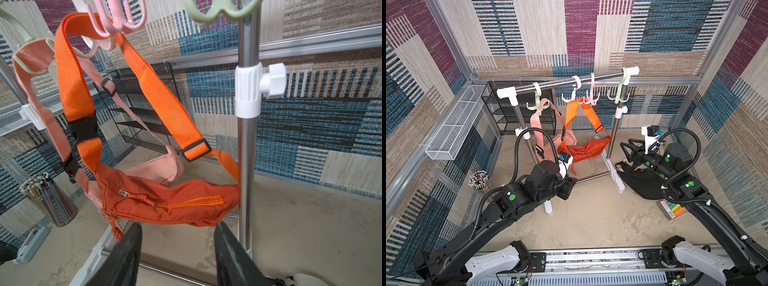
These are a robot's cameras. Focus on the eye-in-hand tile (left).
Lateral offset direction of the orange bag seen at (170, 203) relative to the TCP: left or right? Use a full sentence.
To reach the orange bag seen at (170, 203), the hand has to go left.
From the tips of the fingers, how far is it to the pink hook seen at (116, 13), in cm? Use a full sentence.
Measured from the fingertips, the pink hook seen at (116, 13) is 20.6 cm away.
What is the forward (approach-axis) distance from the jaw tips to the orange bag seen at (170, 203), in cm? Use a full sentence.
Along where the gripper points, the separation between its tips and the orange bag seen at (170, 203) is 17.9 cm.
